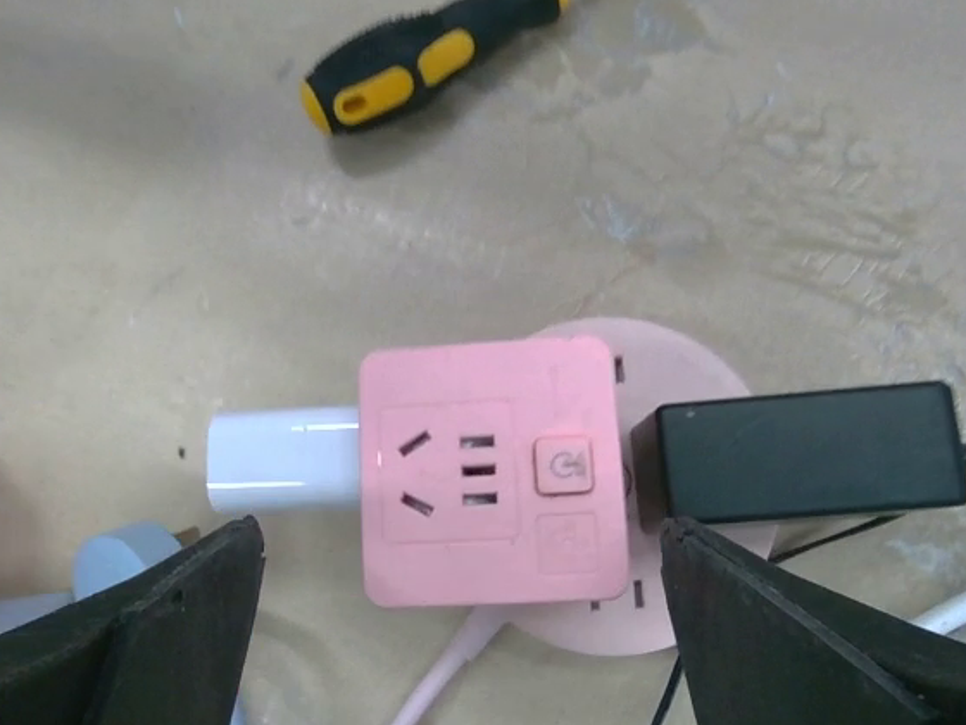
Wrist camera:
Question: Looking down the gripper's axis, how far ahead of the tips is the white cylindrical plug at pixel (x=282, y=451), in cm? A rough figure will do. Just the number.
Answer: 4

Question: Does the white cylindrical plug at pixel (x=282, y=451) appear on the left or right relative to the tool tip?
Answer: left

